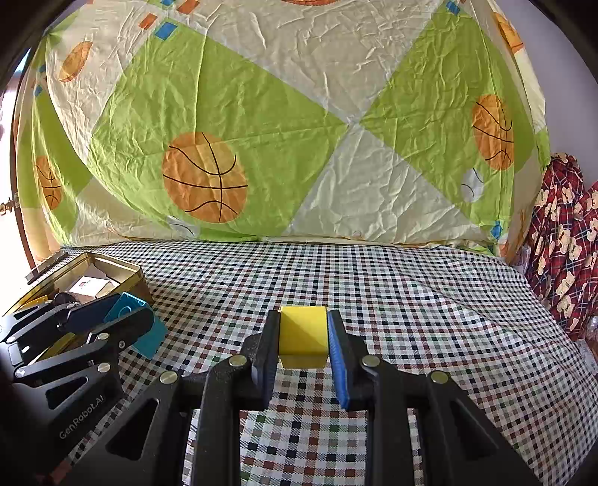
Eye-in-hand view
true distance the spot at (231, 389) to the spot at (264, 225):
33 cm.
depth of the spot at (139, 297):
22 cm.
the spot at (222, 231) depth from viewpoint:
39 cm.
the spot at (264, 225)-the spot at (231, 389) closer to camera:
The spot at (231, 389).
